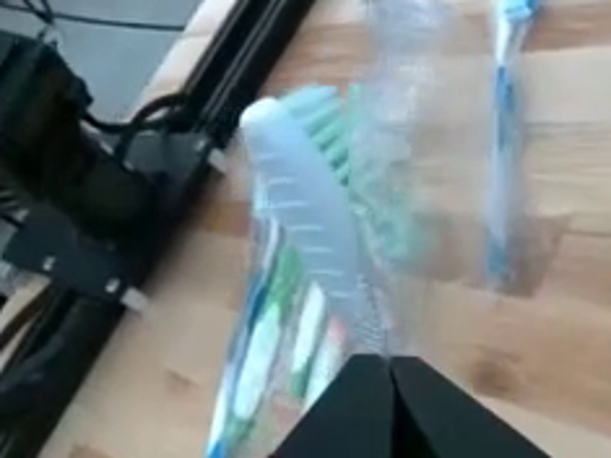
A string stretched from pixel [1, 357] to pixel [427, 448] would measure 594 millimetres.
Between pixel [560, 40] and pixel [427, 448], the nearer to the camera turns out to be pixel [427, 448].
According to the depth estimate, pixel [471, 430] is 81 millimetres from the camera.
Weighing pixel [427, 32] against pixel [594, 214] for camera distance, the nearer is pixel [594, 214].
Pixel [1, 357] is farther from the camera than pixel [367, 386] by 525 millimetres.
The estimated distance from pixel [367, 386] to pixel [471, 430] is 16 millimetres.
